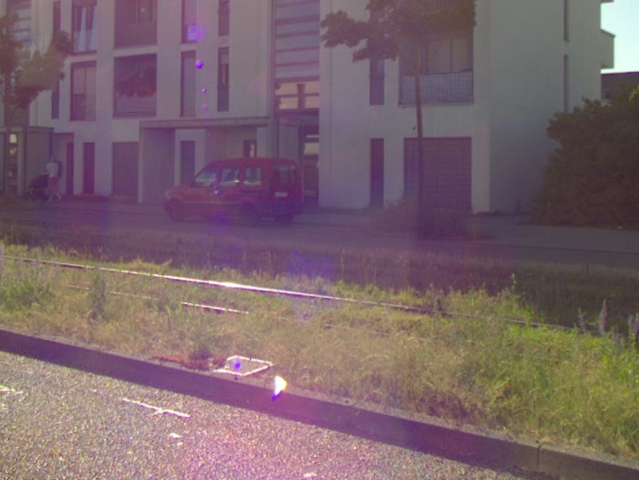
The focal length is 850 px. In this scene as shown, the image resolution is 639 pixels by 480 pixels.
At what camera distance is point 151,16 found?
115 feet

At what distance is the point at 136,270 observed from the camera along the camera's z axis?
11.9 metres

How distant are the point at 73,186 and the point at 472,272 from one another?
26423 millimetres

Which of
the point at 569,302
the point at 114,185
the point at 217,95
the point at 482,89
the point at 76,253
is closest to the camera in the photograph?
the point at 569,302

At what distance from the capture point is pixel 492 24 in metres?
26.1

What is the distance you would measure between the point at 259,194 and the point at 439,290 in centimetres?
1195

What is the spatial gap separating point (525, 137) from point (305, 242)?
44.0 ft

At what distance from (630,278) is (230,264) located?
5.49 metres

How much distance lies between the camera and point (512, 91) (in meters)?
27.6

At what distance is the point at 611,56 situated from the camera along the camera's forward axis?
37398 millimetres

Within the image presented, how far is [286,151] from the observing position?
2697 centimetres

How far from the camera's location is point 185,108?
1282 inches

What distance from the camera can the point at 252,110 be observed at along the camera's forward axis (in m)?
30.8

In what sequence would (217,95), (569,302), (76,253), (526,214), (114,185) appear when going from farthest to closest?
(114,185)
(217,95)
(526,214)
(76,253)
(569,302)

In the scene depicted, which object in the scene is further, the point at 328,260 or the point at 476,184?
the point at 476,184

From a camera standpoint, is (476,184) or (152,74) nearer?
(476,184)

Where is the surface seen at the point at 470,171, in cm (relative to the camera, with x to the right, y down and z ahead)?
(454, -208, 2678)

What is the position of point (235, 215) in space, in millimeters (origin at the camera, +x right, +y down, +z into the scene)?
(-2194, -606, 21879)

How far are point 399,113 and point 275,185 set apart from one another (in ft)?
24.7

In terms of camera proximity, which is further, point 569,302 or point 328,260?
point 328,260

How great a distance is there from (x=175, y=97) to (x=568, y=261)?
70.1 ft

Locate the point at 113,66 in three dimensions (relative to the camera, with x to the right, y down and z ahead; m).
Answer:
(-8.58, -7.01, 34.49)

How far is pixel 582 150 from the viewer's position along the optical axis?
24106mm
